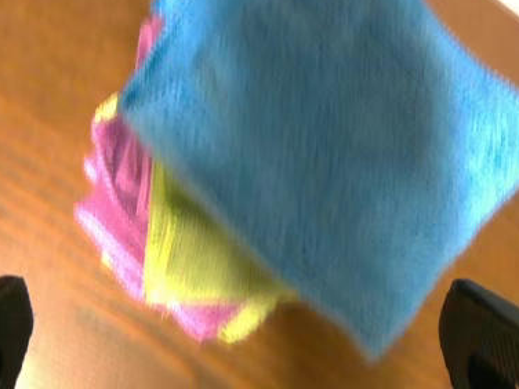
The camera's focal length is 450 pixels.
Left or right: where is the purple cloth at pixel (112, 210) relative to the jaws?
left
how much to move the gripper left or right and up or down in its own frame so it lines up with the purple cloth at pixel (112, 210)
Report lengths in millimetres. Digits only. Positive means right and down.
(-55, 50)
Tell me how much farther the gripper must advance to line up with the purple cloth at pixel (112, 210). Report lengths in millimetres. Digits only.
105
